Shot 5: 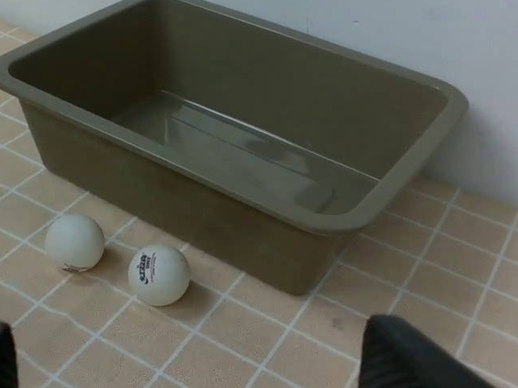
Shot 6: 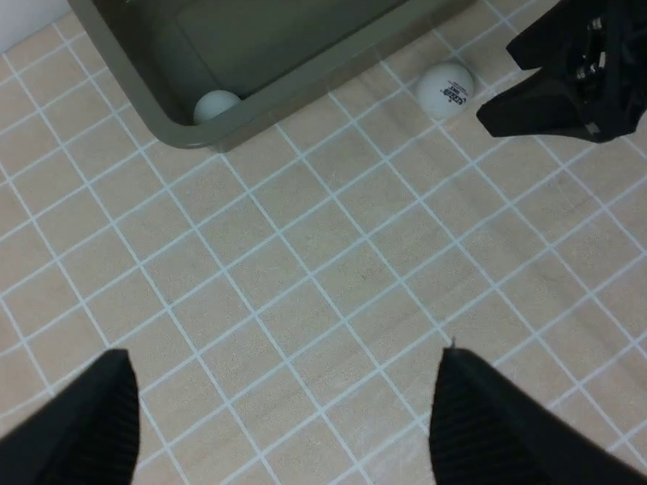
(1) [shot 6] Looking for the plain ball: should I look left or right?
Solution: Right.
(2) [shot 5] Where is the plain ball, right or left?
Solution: Left.
